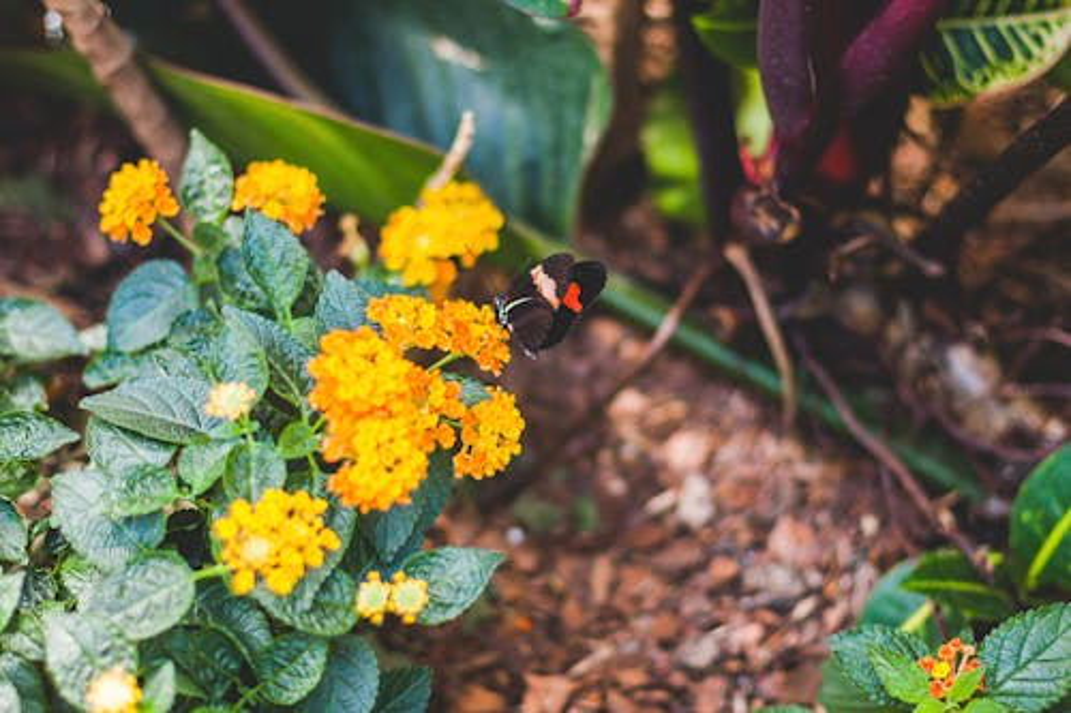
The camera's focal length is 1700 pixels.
Q: Compute the depth of the broad green leaf located at <157, 407> in camera coordinates.
A: The broad green leaf located at <157, 407> sits about 47.3 centimeters away.
Q: From the camera's point of view, is the orange flower cluster located at <444, 328> more than 20 centimeters away? Yes or no?
A: Yes.
Q: How far does the broad green leaf located at <157, 407> sit from the brown twig located at <894, 465>?
A: It's about 28.9 centimeters.
Q: How far into the scene is the yellow flower cluster located at <380, 416>, counting from the camera?
A: Around 44.5 centimeters.
